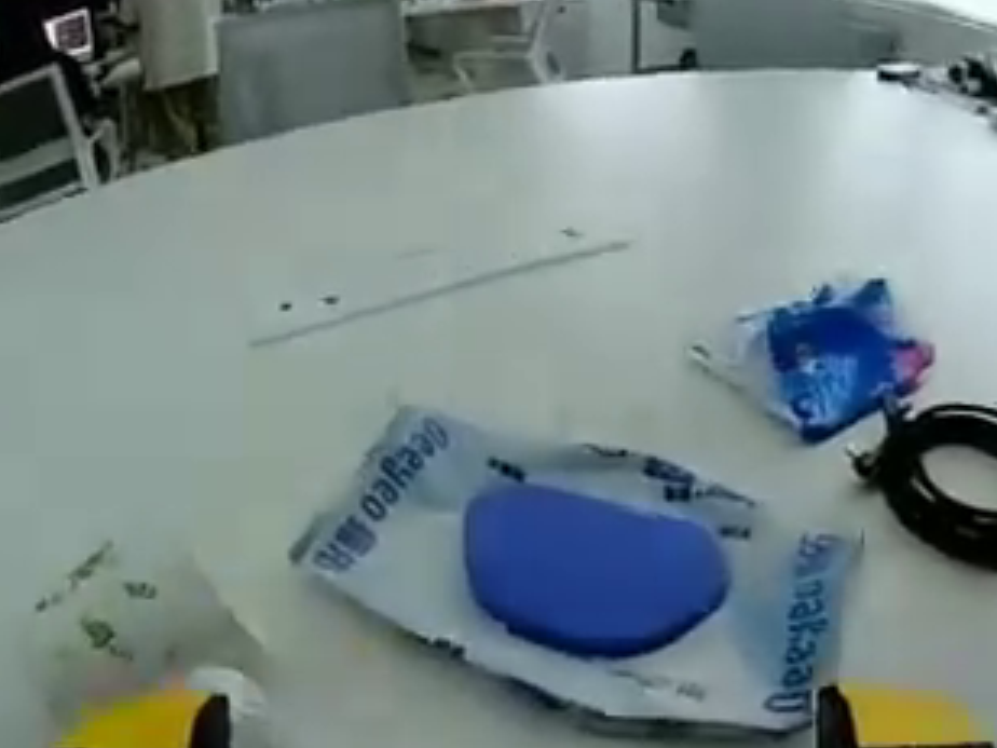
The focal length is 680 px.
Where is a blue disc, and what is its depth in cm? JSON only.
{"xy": [584, 574], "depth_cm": 25.5}
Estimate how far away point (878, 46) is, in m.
2.074
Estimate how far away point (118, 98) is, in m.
2.345
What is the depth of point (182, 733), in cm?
8.5
